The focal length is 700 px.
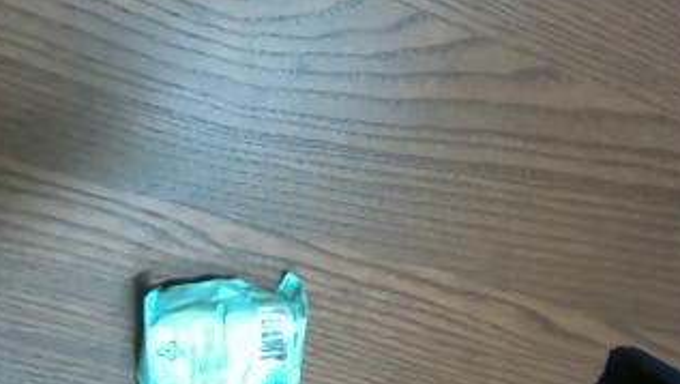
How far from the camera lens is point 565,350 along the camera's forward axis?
41.3 centimetres

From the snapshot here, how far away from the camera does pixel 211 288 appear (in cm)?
31.3

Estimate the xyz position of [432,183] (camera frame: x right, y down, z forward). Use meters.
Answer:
(0.045, -0.005, 0.359)

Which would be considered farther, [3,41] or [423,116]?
[423,116]

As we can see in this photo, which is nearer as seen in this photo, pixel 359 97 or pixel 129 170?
pixel 129 170

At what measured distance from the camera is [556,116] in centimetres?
37.9

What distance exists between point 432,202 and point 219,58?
5.16 inches

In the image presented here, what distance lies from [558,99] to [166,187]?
0.688 feet

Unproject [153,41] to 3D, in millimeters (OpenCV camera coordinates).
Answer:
(-81, -65, 292)

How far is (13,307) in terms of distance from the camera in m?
0.293

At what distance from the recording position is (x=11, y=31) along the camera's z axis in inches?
10.58

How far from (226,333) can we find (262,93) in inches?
4.25

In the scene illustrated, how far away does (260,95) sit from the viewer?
31.5 cm

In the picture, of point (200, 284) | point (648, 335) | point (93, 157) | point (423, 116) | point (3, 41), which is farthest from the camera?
point (648, 335)

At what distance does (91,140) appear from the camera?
0.290 m

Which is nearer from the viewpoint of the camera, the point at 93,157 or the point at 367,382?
the point at 93,157

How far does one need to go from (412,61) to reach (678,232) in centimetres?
20.1

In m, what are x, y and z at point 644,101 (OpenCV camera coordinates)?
(0.166, -0.051, 0.399)

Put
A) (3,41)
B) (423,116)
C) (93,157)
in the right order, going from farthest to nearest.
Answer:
(423,116) → (93,157) → (3,41)

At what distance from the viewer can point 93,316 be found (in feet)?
1.007

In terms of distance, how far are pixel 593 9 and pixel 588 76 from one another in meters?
0.035

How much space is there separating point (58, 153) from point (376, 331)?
180 millimetres

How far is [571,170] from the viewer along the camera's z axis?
0.389 metres
